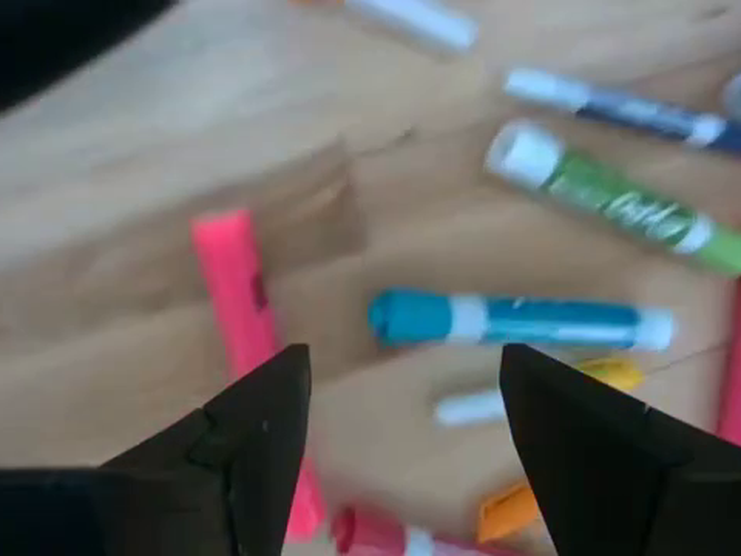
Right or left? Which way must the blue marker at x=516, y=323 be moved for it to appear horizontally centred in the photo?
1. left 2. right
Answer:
1
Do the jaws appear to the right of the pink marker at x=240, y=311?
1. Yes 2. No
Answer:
1
